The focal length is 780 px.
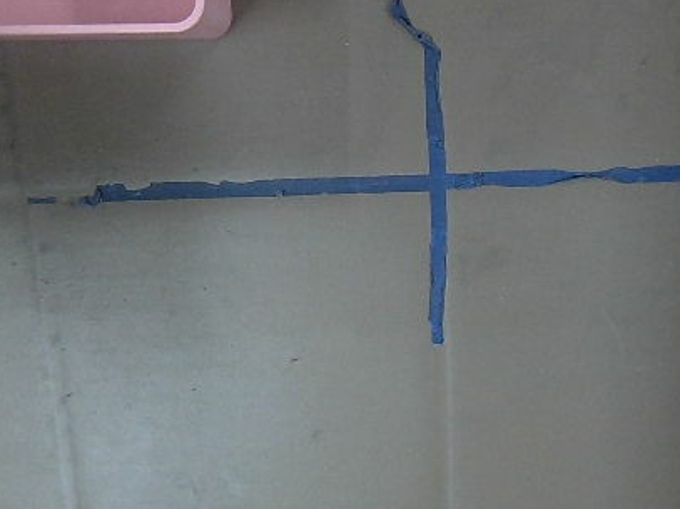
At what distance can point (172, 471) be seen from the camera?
51.7cm

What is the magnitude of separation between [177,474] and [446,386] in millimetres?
187

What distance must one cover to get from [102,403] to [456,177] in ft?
0.88

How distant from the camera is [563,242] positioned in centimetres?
47.3

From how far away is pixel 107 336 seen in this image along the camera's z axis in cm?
50.6

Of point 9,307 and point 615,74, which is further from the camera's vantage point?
point 9,307

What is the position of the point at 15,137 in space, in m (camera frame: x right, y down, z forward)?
(-0.194, -0.070, 0.491)

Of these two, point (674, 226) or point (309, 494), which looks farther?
point (309, 494)

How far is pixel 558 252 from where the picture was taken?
0.47m

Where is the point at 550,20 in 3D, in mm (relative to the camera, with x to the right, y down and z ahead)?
(123, -137, 454)

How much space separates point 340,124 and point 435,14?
85 mm

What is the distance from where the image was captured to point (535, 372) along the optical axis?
48.7 cm

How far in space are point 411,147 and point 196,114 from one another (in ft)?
0.43

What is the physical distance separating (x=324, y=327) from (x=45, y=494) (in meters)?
0.22

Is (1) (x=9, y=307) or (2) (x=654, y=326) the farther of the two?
(1) (x=9, y=307)

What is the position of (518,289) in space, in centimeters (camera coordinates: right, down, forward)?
(11.2, 2.2, 48.0)

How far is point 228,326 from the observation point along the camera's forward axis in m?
0.50

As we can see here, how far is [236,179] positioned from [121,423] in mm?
177

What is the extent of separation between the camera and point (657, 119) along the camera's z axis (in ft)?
1.50

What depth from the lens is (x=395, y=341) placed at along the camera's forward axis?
492 millimetres

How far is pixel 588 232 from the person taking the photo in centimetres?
47.1
